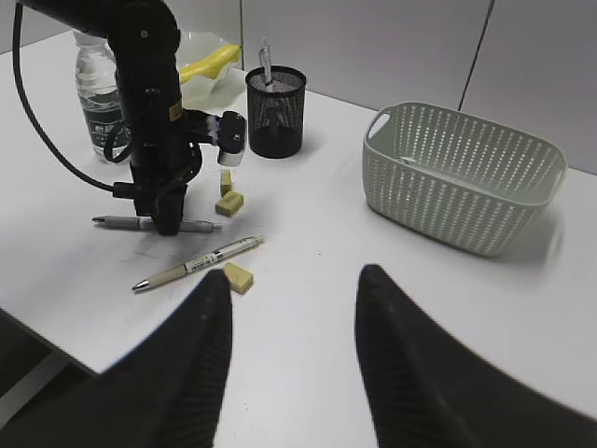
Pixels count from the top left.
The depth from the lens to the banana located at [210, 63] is 75 cm.
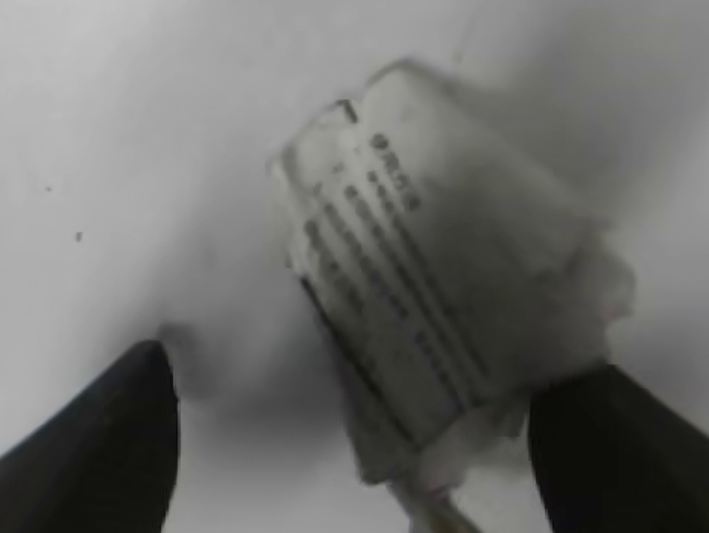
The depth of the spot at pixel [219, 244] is 11 cm.
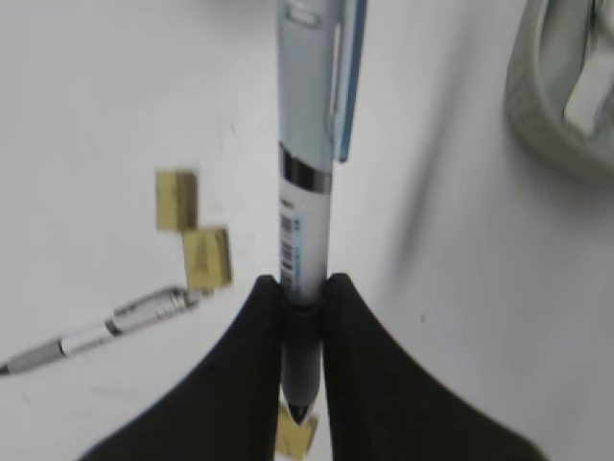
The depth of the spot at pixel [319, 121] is 9 cm.
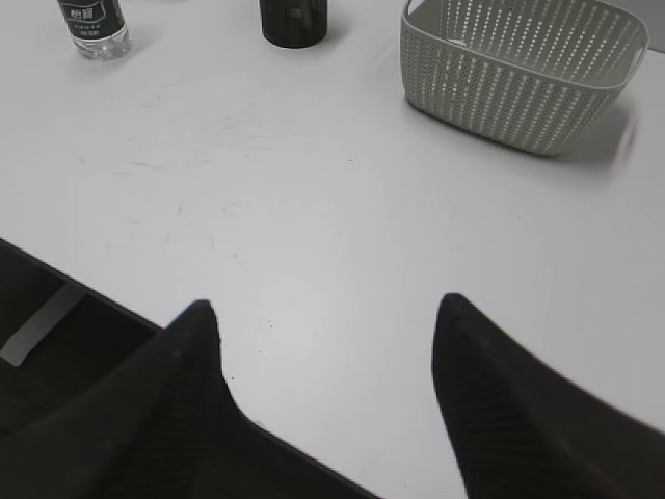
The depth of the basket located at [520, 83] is 43 cm.
